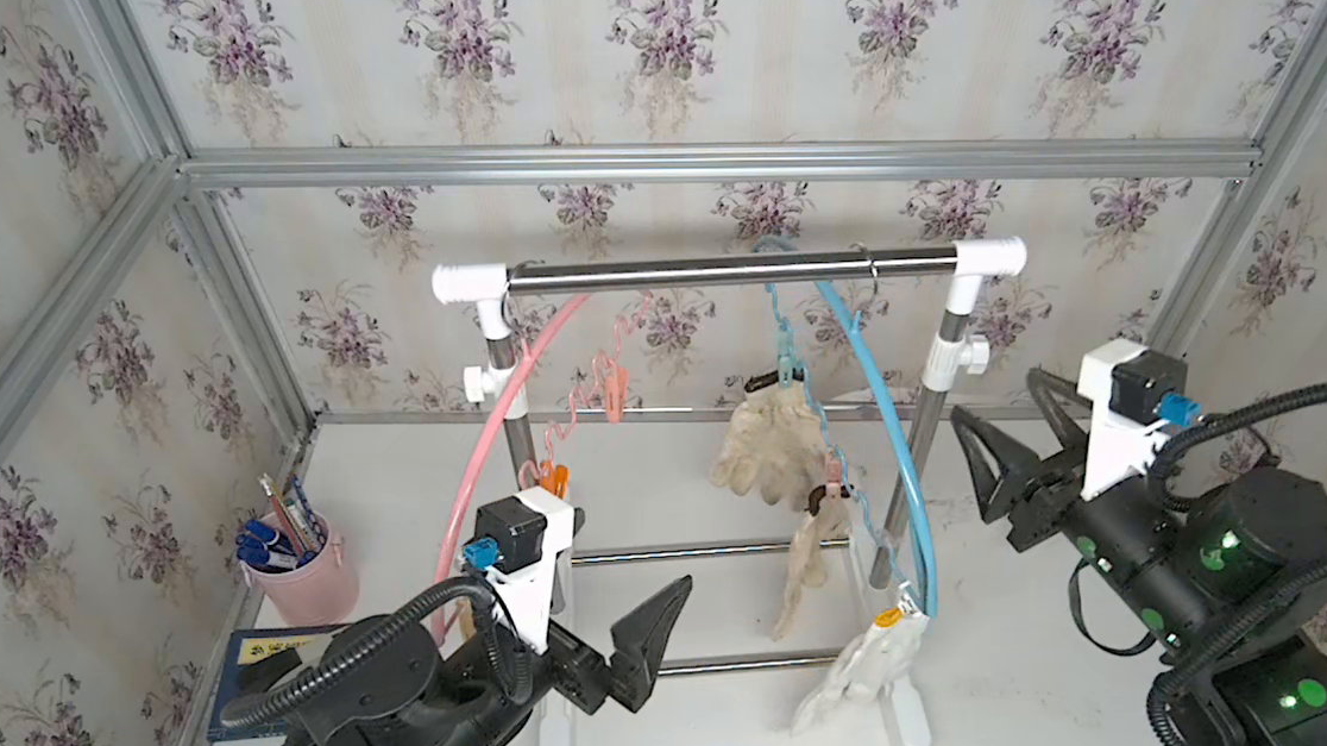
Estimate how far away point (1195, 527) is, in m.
0.472
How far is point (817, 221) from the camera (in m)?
1.070
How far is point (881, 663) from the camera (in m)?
0.843
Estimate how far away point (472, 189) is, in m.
1.032
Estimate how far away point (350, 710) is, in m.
0.406
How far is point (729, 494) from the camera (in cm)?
106.1
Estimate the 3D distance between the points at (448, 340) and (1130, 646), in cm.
92.3
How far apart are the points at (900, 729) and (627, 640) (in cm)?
49.4
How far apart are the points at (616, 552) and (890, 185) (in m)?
0.552
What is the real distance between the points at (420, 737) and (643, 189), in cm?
77.2
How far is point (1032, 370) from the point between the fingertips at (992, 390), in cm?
3.2
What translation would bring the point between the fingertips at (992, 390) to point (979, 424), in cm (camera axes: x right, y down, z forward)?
-2.1, 2.6, -3.5
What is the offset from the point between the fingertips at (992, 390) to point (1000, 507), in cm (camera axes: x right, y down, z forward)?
-1.0, 8.1, -4.5
